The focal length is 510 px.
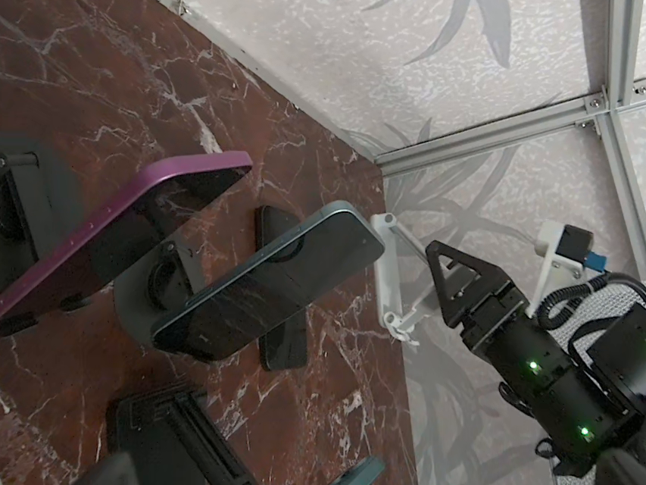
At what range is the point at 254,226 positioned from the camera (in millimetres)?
504

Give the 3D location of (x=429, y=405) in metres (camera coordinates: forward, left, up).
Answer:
(0.819, -0.172, -0.236)

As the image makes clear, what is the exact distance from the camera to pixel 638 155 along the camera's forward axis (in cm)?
71.5

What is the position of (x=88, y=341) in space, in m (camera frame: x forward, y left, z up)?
(0.331, 0.141, -0.054)

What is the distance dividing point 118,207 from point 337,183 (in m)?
0.49

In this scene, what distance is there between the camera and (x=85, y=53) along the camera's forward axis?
0.36 meters

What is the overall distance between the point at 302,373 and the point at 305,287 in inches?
8.55

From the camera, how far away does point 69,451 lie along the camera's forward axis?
31.2 centimetres

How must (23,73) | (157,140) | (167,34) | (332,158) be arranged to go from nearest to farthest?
(23,73) < (157,140) < (167,34) < (332,158)

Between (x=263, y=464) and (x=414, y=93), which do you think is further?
(x=414, y=93)

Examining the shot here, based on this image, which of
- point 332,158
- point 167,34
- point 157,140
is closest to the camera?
point 157,140

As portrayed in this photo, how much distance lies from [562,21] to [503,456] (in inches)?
22.49

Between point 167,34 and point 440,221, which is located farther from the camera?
point 440,221

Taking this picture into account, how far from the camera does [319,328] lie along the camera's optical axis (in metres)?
0.58

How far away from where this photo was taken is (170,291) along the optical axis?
386mm

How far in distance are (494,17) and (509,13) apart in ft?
0.06

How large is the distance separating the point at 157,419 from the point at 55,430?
0.06 metres

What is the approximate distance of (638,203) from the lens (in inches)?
27.09

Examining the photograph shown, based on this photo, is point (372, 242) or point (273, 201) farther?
point (273, 201)

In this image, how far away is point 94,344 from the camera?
0.34 meters

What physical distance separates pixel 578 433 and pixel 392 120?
19.81 inches

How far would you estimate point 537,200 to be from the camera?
780 mm

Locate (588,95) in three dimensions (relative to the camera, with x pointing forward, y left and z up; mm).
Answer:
(734, -410, 211)
